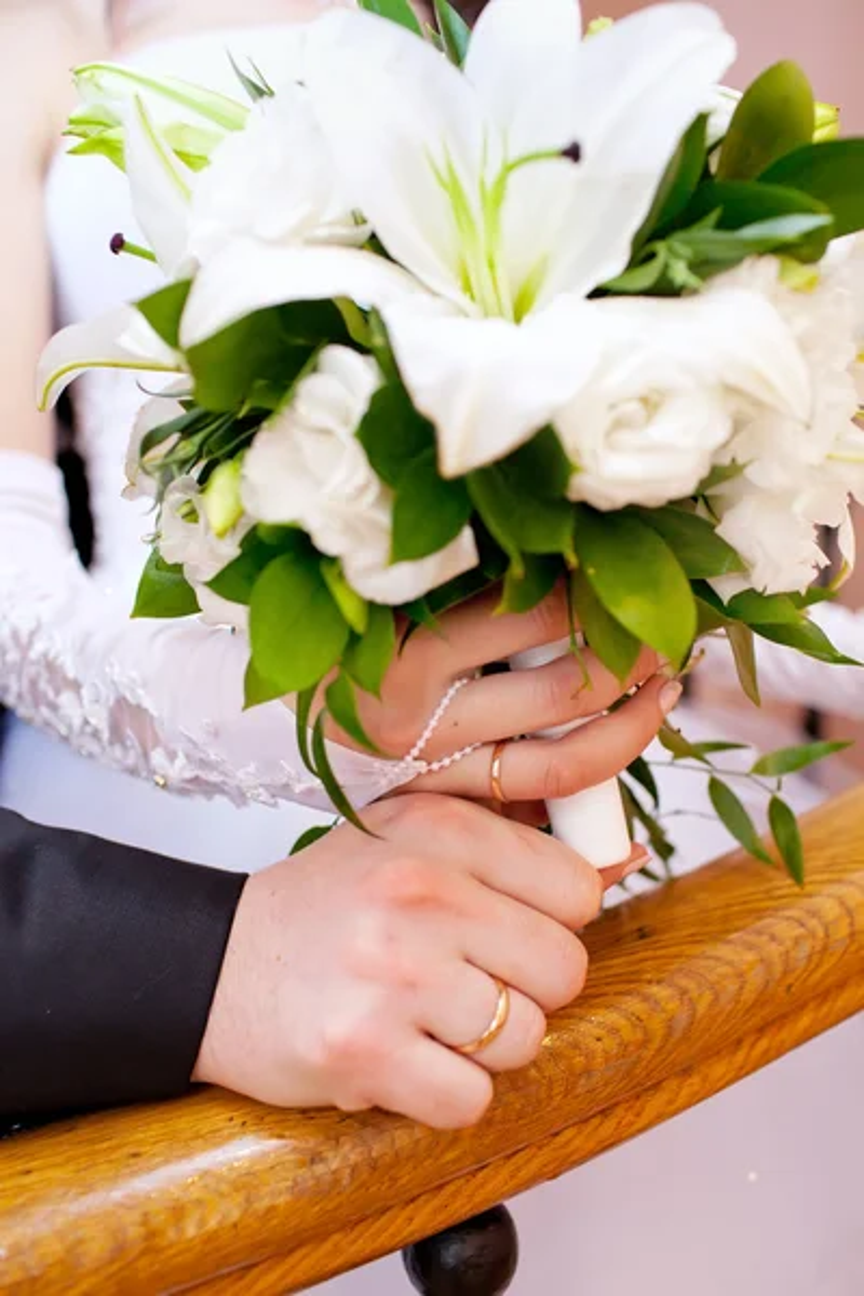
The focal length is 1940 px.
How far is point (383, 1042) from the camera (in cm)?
63.6
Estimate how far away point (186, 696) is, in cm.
95.1
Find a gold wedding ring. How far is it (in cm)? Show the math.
Pixel: (491, 1027)
Endpoints: (469, 1057), (508, 990)
Span in the image = sqrt((508 - 469)^2 + (1057 - 990)^2) = 78 px
Real span ≈ 2.6 cm
Depth = focal length * real span / span in the image = 1940 * 2.6 / 78 = 64.7 cm
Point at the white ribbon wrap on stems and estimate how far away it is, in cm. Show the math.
Pixel: (588, 806)
Endpoints: (536, 649), (608, 867)
Span in the image = sqrt((608 - 536)^2 + (867 - 649)^2) = 230 px
Real span ≈ 8.8 cm
Depth = focal length * real span / span in the image = 1940 * 8.8 / 230 = 74.2 cm
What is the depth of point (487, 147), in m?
0.591
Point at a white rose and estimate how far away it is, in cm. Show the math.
Pixel: (340, 484)
Endpoints: (292, 400), (407, 601)
Span in the image = sqrt((407 - 292)^2 + (601 - 400)^2) = 232 px
Real span ≈ 7.0 cm
Depth = focal length * real span / span in the image = 1940 * 7.0 / 232 = 58.5 cm
